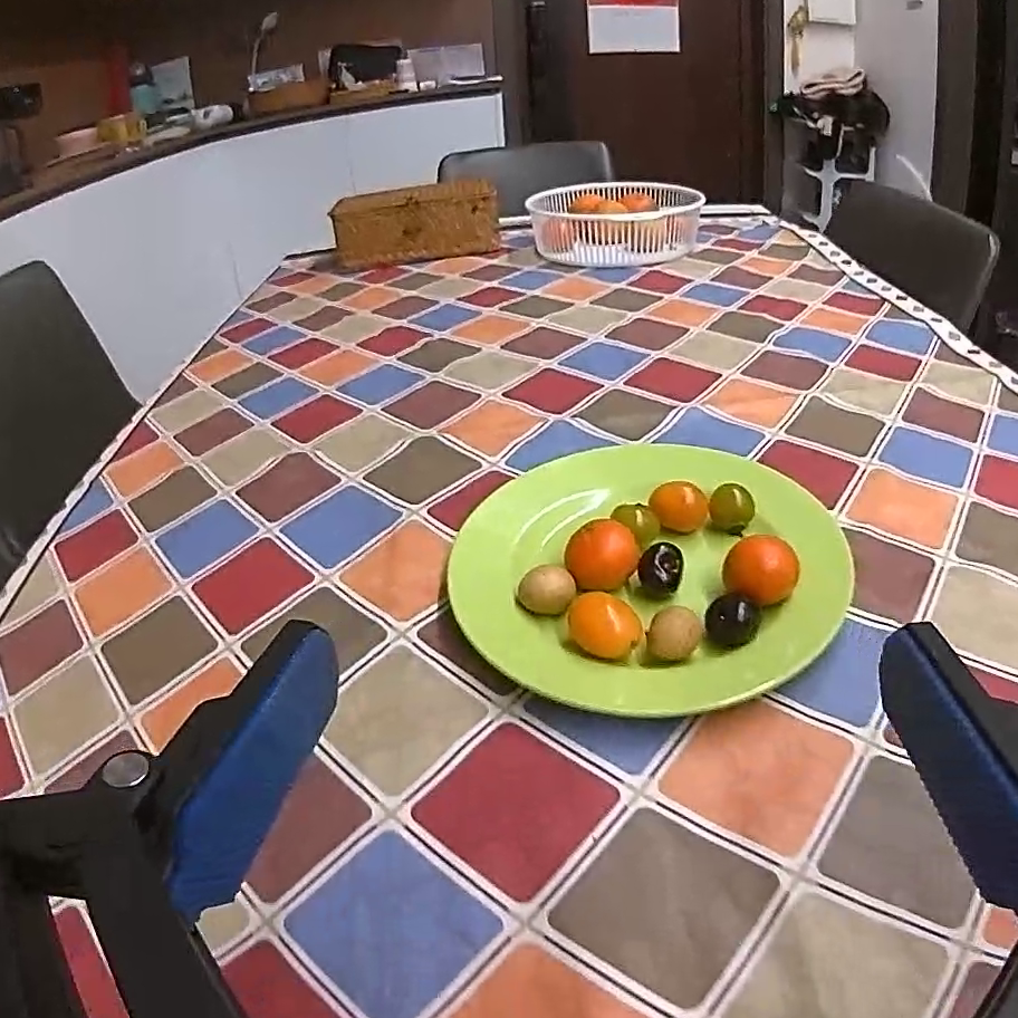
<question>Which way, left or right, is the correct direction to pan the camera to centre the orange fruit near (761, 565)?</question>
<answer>right</answer>
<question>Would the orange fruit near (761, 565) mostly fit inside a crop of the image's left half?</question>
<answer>no</answer>
